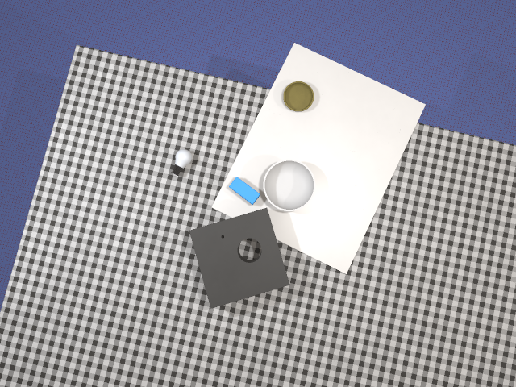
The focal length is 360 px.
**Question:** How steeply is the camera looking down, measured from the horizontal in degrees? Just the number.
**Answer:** 86

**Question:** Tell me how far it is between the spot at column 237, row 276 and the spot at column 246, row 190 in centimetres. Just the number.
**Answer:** 15.4

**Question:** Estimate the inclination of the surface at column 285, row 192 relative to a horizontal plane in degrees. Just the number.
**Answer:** 0

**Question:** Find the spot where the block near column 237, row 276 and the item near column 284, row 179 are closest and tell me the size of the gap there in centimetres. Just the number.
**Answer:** 1.1

